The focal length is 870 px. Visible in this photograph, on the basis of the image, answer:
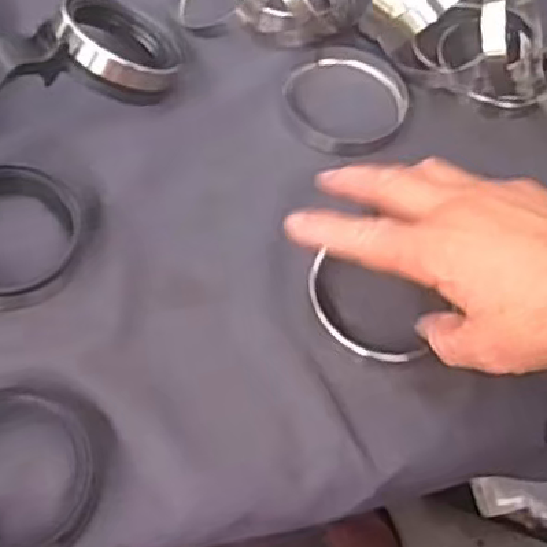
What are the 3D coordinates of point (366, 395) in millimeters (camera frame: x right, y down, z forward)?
(42, 55, 403)

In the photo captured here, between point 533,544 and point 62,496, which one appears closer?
point 62,496

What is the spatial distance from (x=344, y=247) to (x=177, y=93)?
0.158 metres

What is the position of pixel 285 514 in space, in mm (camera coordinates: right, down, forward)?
(5, 103, 383)

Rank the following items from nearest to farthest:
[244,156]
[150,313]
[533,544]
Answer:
[150,313] → [244,156] → [533,544]

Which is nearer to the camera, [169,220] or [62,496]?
[62,496]

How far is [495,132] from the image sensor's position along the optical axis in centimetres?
50.8

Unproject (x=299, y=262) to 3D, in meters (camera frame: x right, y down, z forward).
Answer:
(0.013, -0.006, 0.433)

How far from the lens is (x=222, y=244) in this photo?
43.3 cm

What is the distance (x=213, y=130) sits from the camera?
46.5 centimetres

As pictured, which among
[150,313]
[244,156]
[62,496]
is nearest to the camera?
[62,496]

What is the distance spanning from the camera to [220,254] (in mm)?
430

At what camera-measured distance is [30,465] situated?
1.221 ft

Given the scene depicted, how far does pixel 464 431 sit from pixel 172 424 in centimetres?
13.1

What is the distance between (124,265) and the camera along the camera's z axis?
421 mm

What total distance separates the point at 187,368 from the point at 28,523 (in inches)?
3.61

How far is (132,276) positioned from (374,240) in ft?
0.403

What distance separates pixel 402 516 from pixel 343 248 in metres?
0.547

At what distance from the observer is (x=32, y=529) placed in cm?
35.7

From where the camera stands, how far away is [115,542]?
366 mm

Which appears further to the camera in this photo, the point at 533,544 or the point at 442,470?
the point at 533,544

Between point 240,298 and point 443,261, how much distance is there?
11.0 cm

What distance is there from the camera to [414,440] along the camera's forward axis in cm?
39.8
